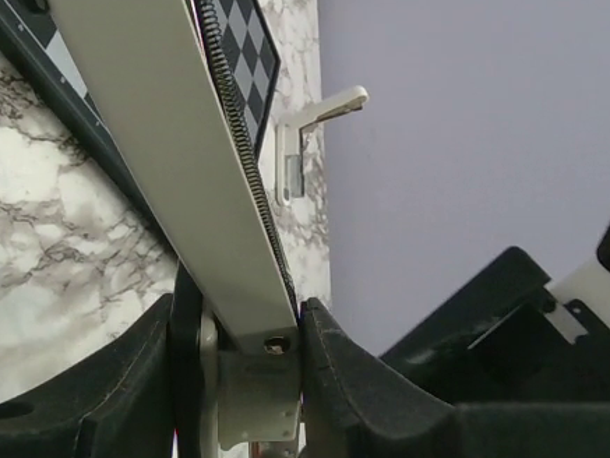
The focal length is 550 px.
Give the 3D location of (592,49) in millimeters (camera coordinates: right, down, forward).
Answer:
(427, -266, 844)

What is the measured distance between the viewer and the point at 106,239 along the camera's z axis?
36.3 cm

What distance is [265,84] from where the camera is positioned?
606 mm

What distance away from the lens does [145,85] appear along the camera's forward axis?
89mm

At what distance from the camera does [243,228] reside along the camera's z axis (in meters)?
0.109

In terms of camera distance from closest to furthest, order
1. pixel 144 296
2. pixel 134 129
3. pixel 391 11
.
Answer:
1. pixel 134 129
2. pixel 144 296
3. pixel 391 11

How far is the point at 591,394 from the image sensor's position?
0.226 meters

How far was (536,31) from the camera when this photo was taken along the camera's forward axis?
0.866 meters

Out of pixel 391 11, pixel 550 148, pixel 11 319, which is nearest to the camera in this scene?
pixel 11 319

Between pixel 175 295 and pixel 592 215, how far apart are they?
862mm

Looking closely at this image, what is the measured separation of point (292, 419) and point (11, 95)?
0.815 feet

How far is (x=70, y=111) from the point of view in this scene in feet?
1.007

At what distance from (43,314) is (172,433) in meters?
0.220

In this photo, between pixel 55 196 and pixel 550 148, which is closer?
pixel 55 196

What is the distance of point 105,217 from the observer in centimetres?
36.3

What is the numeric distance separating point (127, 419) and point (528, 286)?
0.201m

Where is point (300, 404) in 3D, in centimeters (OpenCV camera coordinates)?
(-0.1, 4.5, 14.1)

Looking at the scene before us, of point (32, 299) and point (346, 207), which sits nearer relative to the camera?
point (32, 299)

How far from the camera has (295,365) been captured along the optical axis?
134 millimetres

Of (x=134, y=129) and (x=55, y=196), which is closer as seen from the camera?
(x=134, y=129)

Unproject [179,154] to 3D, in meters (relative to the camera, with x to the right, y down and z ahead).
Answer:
(-0.023, -0.013, 0.098)

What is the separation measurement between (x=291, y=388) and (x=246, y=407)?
0.013 metres

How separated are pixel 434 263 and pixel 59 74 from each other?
0.731 metres
